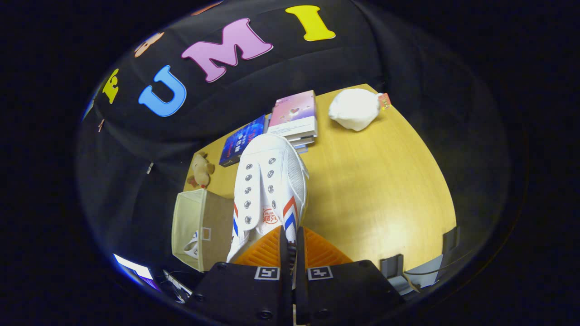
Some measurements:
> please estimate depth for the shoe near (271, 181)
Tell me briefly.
It's roughly 158 mm from the lens.
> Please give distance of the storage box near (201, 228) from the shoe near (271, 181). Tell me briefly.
Best guess: 289 mm.
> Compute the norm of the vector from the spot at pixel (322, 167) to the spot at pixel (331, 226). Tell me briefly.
That's roughly 195 mm.
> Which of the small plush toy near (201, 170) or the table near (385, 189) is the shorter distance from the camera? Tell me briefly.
That would be the table.
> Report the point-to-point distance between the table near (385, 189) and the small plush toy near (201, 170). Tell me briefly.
Just about 771 mm.
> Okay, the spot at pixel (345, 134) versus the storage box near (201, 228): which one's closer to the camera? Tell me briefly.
The storage box near (201, 228), it seems.
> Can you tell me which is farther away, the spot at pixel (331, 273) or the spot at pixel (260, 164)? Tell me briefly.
The spot at pixel (260, 164) sits farther back.
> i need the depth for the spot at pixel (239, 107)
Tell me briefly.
It's about 725 mm away.
